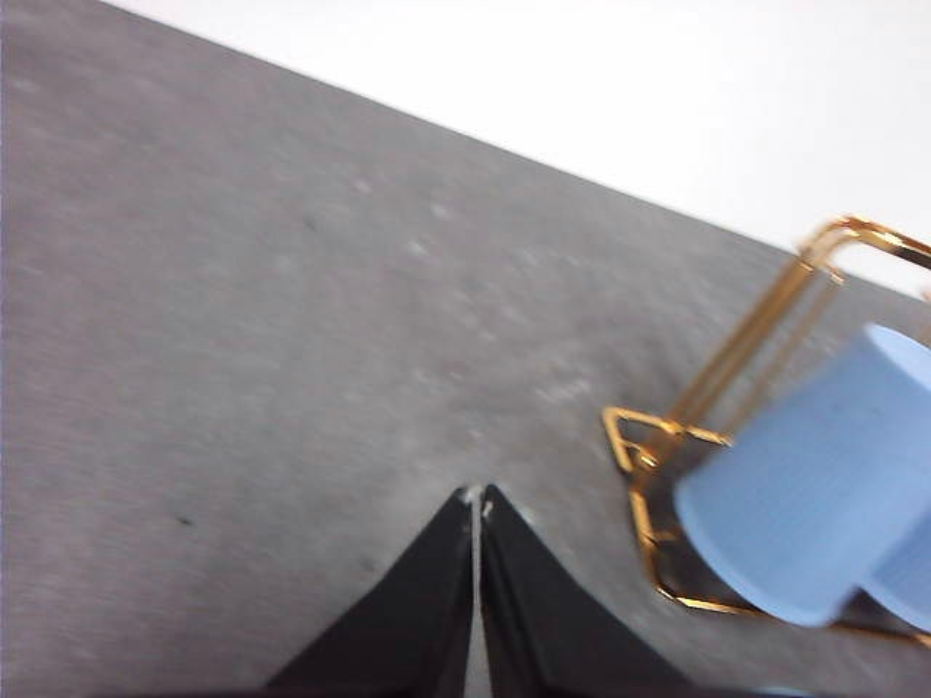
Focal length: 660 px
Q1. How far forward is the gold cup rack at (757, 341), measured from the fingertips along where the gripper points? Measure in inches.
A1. 7.1 inches

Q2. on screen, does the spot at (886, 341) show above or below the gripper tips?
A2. above

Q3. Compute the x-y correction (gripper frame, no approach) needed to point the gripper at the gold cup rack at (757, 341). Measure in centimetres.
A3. right 12.8 centimetres, then down 3.2 centimetres

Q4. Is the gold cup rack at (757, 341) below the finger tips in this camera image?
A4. no

